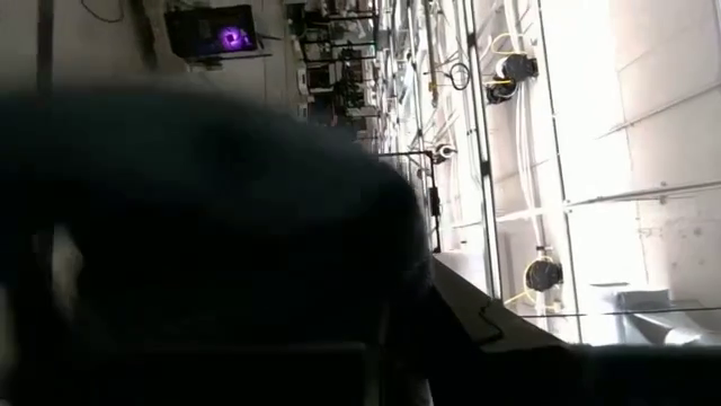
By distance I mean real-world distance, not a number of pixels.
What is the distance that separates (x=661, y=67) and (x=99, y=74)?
329.9 centimetres

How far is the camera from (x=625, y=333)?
2.209 metres

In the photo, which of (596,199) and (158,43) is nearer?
(158,43)

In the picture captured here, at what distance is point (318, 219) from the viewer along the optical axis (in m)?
0.083

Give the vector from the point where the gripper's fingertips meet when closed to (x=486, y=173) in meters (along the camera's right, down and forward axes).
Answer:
(1.096, -0.312, 3.124)

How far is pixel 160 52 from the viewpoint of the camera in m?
2.154

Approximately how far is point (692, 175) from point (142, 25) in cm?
341.3

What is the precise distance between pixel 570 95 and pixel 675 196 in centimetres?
129.2

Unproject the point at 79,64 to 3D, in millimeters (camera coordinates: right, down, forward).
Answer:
(-1265, -633, 1613)

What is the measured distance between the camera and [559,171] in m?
3.344

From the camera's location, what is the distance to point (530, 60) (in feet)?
11.499

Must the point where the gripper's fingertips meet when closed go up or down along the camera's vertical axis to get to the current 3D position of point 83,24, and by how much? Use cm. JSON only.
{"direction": "up", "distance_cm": 85.9}

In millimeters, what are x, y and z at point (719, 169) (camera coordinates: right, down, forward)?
(2024, -206, 2041)

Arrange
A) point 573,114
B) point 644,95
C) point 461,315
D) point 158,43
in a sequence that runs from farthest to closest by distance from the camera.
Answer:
point 573,114 → point 644,95 → point 158,43 → point 461,315

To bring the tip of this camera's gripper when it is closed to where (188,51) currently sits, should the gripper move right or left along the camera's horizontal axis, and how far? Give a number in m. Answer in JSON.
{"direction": "left", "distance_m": 1.044}

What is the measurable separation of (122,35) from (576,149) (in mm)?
3406

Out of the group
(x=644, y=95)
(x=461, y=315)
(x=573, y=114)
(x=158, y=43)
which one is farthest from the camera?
(x=573, y=114)

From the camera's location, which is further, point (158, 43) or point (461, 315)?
point (158, 43)

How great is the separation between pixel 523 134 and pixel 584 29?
102.5cm

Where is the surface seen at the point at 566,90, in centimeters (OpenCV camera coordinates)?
(182.3, -102.8, 322.1)

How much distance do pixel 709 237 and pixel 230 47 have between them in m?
3.006

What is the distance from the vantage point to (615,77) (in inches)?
106.20

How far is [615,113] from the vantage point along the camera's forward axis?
2713mm

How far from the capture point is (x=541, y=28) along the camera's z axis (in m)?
3.422

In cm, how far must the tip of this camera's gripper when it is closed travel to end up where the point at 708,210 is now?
280.6

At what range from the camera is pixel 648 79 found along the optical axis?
245.7 centimetres

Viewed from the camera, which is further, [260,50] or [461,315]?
[260,50]
